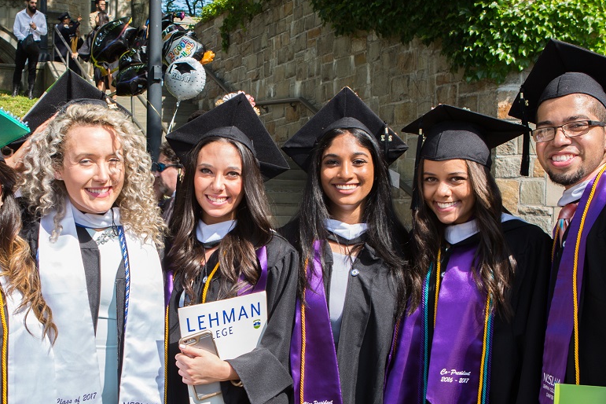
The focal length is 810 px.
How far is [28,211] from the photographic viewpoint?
9.47 feet

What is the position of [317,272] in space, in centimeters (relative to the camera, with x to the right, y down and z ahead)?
(5, 27, 304)

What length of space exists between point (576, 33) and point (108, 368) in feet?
21.5

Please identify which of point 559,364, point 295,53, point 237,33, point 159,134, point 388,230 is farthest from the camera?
point 237,33

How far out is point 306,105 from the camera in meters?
12.8

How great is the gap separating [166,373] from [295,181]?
30.5 feet

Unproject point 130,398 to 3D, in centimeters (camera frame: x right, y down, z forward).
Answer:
(-61, 69, 275)

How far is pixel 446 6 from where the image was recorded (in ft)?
29.6

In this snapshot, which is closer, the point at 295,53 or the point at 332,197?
the point at 332,197

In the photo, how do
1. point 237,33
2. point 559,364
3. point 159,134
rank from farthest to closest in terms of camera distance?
point 237,33, point 159,134, point 559,364

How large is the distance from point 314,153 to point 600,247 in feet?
3.71

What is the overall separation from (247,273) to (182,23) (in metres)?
8.94

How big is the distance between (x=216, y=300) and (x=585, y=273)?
4.09ft

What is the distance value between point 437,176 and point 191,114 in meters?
12.9

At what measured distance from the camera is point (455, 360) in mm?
2916

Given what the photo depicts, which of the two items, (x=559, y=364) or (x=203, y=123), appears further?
(x=203, y=123)

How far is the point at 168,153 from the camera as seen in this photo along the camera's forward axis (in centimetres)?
844

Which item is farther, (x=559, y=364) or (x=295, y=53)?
(x=295, y=53)

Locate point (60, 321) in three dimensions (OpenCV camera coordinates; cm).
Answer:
(-82, 41, 266)

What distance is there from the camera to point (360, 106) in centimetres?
331

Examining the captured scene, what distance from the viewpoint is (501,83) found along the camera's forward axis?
8.50m

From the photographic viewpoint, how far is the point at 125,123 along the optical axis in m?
3.01

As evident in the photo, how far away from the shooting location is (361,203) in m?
3.25
